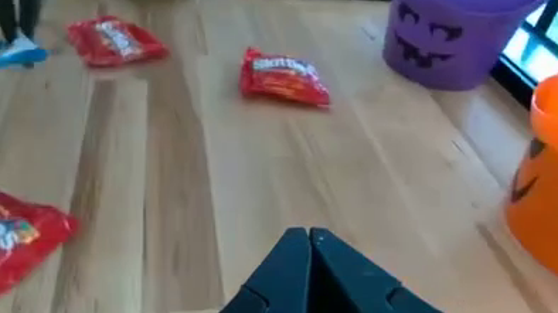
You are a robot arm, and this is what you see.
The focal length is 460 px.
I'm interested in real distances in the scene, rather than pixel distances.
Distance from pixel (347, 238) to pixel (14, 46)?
26.6 cm
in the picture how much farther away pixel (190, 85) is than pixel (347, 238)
11.2 cm
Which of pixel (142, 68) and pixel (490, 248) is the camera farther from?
pixel (142, 68)
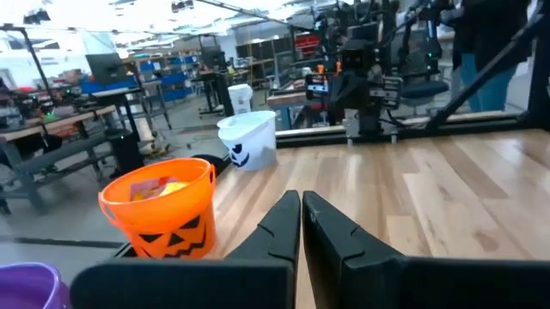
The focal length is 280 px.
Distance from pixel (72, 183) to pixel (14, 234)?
117.8 cm
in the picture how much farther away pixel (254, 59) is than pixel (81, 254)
319.3 cm
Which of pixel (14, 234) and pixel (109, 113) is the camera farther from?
pixel (109, 113)
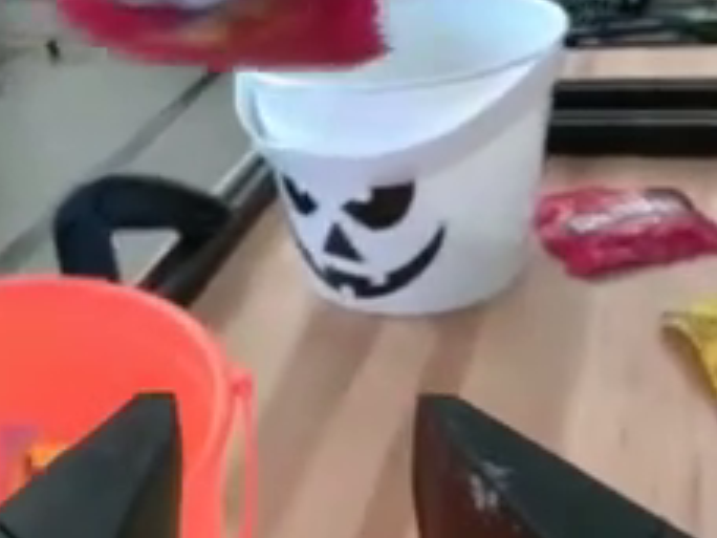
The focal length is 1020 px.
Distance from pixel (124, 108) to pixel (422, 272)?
305.4 cm
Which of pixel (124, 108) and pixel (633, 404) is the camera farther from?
pixel (124, 108)
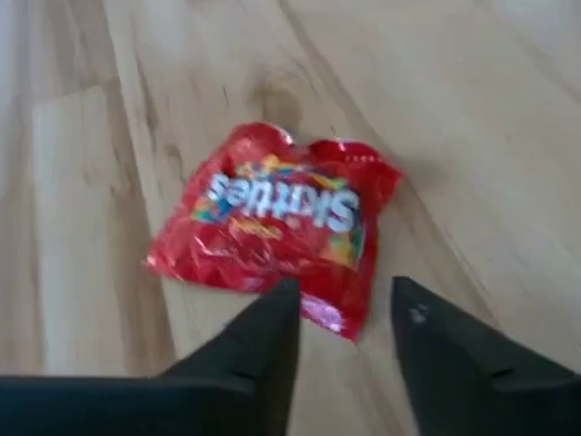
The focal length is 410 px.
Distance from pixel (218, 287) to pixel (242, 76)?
10.5 cm
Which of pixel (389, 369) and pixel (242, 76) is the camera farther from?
pixel (242, 76)
